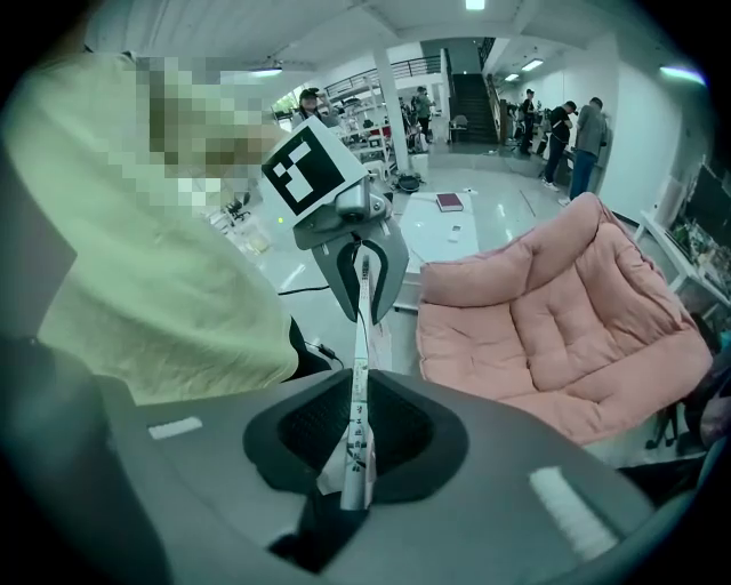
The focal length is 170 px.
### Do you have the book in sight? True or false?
true

